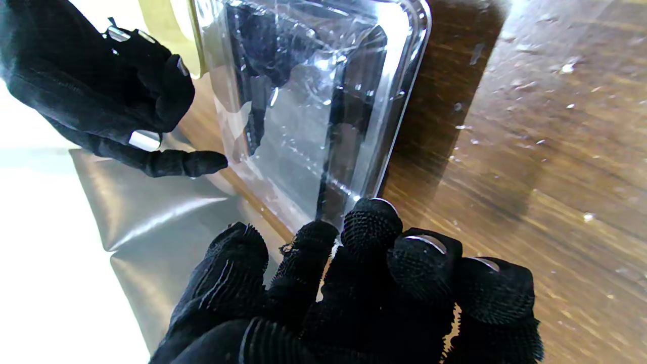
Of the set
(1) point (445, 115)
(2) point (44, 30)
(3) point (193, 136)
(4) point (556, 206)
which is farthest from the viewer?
(3) point (193, 136)

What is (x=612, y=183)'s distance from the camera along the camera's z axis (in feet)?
0.314

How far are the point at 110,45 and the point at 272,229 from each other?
0.952 feet

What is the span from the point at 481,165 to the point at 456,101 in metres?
0.032

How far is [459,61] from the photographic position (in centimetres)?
11.8

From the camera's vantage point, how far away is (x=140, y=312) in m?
0.338

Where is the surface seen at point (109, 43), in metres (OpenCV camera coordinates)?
(-0.142, -0.104, 0.188)

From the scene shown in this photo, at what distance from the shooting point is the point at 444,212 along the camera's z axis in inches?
6.21

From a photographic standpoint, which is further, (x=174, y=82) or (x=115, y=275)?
(x=115, y=275)

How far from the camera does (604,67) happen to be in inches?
3.36

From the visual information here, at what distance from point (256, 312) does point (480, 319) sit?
0.245ft

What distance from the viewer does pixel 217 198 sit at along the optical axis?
1.533 ft

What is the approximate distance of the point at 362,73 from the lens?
0.116 m

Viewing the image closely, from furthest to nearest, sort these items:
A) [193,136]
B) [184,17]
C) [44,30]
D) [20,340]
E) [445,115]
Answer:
[193,136], [20,340], [184,17], [44,30], [445,115]

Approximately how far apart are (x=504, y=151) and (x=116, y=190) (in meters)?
0.557

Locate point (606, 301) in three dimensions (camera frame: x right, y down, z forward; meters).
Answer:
(0.120, 0.045, 0.112)

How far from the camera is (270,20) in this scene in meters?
0.139

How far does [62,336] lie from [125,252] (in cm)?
11.5

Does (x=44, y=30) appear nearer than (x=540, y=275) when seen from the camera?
No

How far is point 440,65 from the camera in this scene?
4.91 inches

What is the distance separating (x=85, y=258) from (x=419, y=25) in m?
0.483

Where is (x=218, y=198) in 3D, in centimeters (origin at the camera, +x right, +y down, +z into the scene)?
(-16.6, 0.9, 46.7)

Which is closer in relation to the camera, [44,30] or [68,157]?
[44,30]
